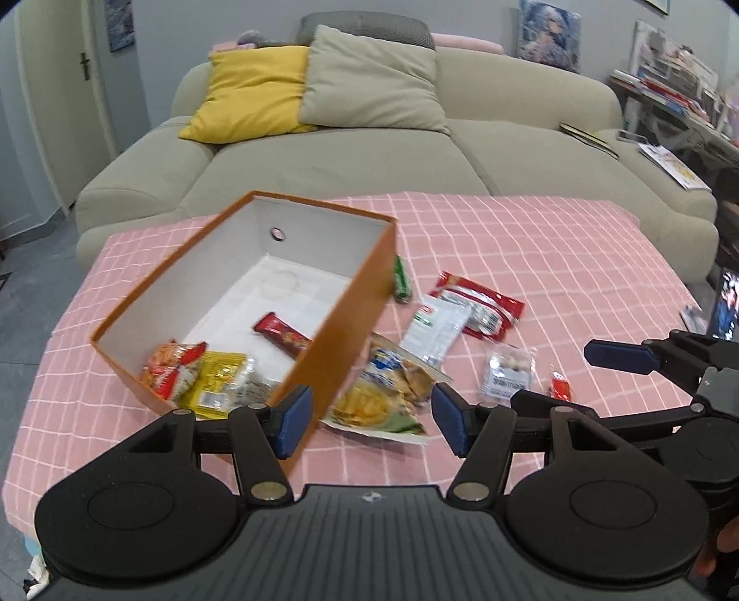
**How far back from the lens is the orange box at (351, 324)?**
Around 32.9 centimetres.

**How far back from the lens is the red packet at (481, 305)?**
Around 41.2 centimetres.

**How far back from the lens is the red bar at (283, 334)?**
Around 38.7 centimetres.

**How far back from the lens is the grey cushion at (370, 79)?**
Around 86.4 centimetres.

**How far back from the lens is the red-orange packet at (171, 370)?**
Around 30.1 centimetres.

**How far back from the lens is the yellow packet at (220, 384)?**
Around 33.6 centimetres.

